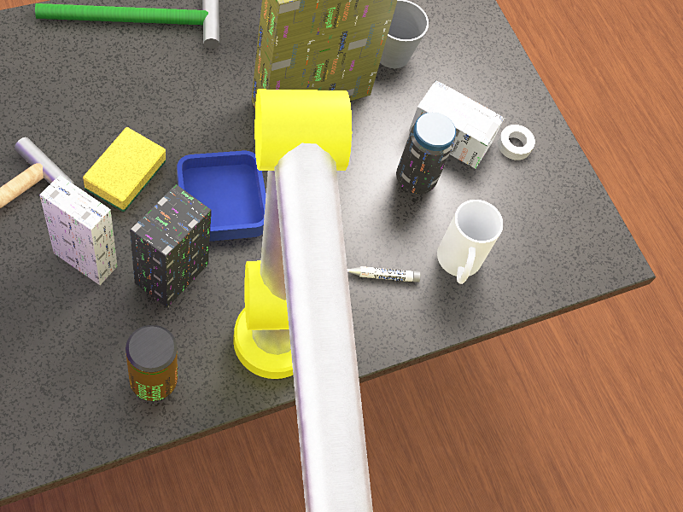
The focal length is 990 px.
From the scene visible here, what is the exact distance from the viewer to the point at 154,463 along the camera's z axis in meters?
1.938

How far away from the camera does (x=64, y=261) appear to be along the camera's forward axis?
4.770 ft

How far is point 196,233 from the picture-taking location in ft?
4.425

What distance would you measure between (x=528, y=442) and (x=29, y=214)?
1134 mm

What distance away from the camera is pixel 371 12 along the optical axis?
1.466 metres

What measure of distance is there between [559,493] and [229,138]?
3.349 feet

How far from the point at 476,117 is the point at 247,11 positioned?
17.67 inches

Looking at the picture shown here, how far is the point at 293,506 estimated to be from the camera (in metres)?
1.939

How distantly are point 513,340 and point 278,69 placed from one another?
0.953m

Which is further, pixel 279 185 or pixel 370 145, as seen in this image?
pixel 370 145

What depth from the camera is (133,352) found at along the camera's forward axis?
1.277 metres

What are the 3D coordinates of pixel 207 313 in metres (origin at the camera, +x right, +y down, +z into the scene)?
(-0.197, 0.084, 1.449)

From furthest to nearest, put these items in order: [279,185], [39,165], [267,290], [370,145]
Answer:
[370,145]
[39,165]
[267,290]
[279,185]

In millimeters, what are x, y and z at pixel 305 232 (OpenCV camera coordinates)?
(-38, -25, 1046)

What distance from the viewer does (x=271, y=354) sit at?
1.397 m

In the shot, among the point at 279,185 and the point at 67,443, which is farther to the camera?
the point at 67,443

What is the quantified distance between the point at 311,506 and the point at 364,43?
793mm

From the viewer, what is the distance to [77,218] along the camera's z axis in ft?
4.265

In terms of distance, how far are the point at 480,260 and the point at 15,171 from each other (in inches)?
28.33

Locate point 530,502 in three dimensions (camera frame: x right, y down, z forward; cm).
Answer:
(38.4, 50.1, 201.3)

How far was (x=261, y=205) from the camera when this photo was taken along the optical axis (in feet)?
5.006

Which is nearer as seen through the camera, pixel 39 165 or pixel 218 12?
pixel 39 165

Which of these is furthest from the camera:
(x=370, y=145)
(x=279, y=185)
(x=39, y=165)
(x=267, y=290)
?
(x=370, y=145)
